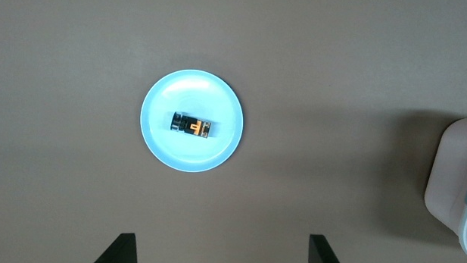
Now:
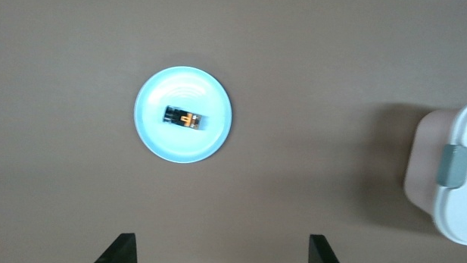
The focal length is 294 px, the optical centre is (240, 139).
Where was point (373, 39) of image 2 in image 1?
[399, 39]
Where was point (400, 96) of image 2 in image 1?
[425, 102]
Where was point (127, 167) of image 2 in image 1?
[133, 175]
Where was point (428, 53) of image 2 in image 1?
[459, 55]
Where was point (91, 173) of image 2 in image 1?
[96, 180]
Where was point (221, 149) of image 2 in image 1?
[232, 157]
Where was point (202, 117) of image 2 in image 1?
[212, 124]
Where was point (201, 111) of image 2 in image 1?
[211, 116]
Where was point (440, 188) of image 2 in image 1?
out of view
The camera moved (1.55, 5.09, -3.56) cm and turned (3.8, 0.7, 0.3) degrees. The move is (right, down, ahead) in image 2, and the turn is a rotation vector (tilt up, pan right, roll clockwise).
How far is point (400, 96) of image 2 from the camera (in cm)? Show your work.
Match in image 1: (425, 102)
Lens distortion: small
Without the rotation = (425, 102) rotated by (-3.8, -0.7, -0.3) degrees = (419, 121)
Disparity in y = 121 - 96 = 25 px
Pixels from centre = 121 - 139 = -18 px
Depth = (focal length · move down - pixels from centre · move ahead) / disparity = (294 · 5.09 - (-18) · (-3.56)) / 25 = (1496.46 - 64.08) / 25 = 1432.38 / 25 = 57.3 cm
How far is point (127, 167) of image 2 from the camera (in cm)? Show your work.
Match in image 1: (133, 175)
Lens distortion: small
Without the rotation = (133, 175) rotated by (-3.8, -0.7, -0.3) degrees = (128, 196)
Disparity in y = 196 - 167 = 29 px
Pixels from centre = 196 - 139 = 57 px
Depth = (focal length · move down - pixels from centre · move ahead) / disparity = (294 · 5.09 - 57 · (-3.56)) / 29 = (1496.46 - (-202.92)) / 29 = 1699.38 / 29 = 58.6 cm
